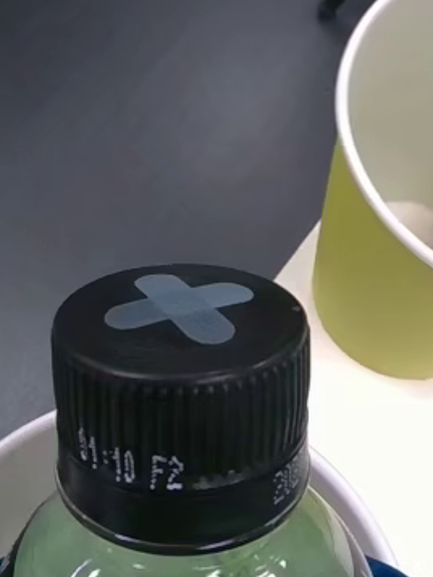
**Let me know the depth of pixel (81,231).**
1.408 m

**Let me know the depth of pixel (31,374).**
1.283 m

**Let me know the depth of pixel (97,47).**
1.591 m

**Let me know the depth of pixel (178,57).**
1.592 m

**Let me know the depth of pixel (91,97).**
1.536 m

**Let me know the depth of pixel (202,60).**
1.591 m

